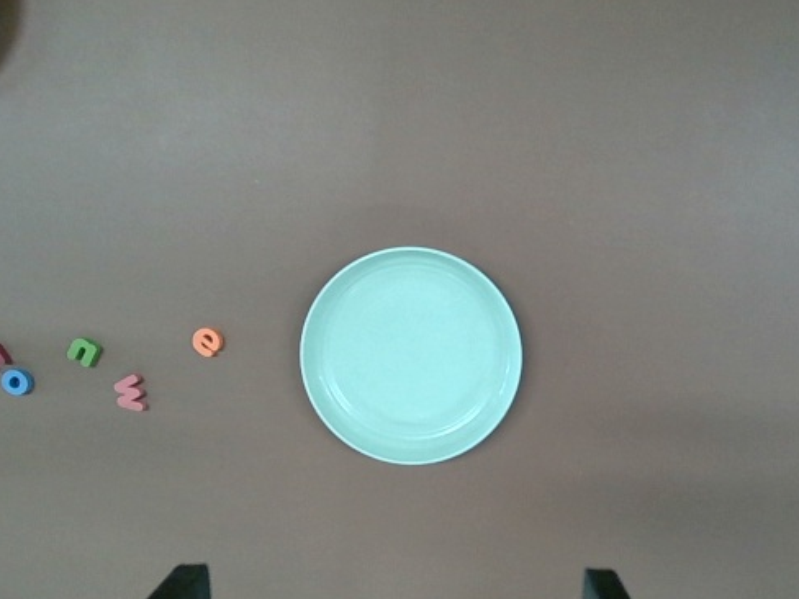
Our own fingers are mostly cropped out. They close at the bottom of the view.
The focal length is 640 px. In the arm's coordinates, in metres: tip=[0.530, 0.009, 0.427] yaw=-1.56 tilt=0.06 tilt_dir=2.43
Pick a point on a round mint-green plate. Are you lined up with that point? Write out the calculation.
Round mint-green plate: pixel (410, 333)
Going straight down, the gripper lands at: (446, 343)
Gap right in the image: about -0.033 m
Gap up in the image: about 0.010 m
Image right, in the arm's axes = (cos(yaw), sin(yaw)) = (cos(-1.56), sin(-1.56)) = (0.011, -1.000)
Image up, in the arm's axes = (-sin(yaw), cos(yaw)) = (1.000, 0.011)
Move = gap right * image right + gap up * image up = -0.033 * (0.011, -1.000) + 0.010 * (1.000, 0.011) = (0.010, 0.033) m
Target = tip + move = (0.530, 0.009) + (0.010, 0.033) = (0.540, 0.042) m
Length of the move = sqrt(0.010^2 + 0.033^2) = 0.034 m
Lined up (within 0.02 m)? 0.034 >= 0.02, so no
